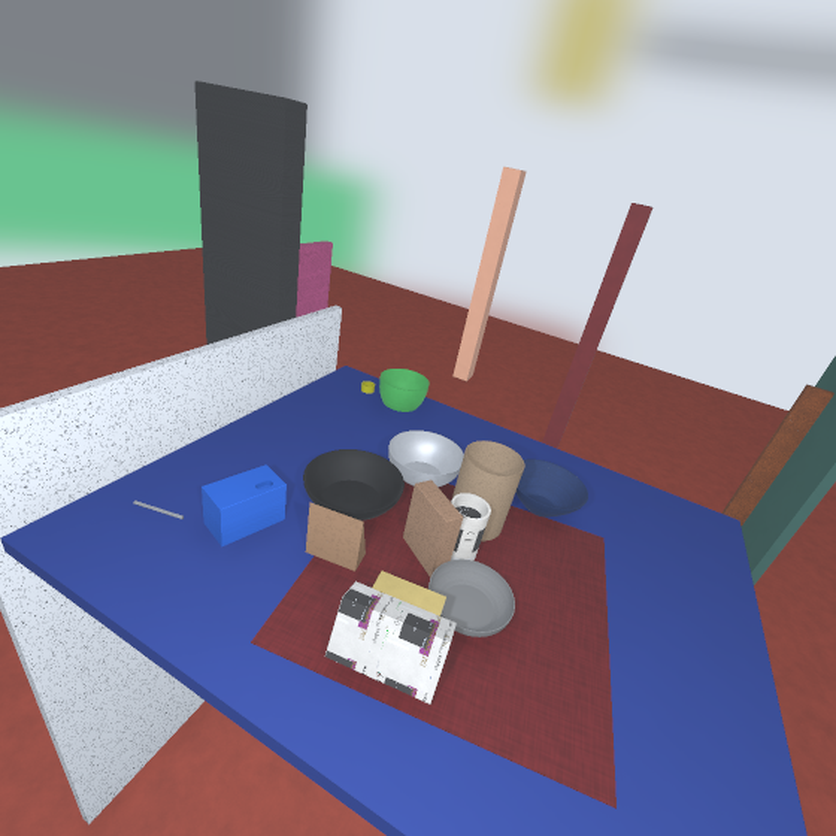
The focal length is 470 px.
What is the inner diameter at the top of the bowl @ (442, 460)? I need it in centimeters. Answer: 13.7
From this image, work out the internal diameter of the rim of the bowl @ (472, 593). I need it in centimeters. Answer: 11.5
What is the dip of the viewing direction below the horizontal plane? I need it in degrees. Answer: 29
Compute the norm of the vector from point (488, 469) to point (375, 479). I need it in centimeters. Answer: 20.0
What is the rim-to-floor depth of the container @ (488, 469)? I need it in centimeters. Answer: 12.8
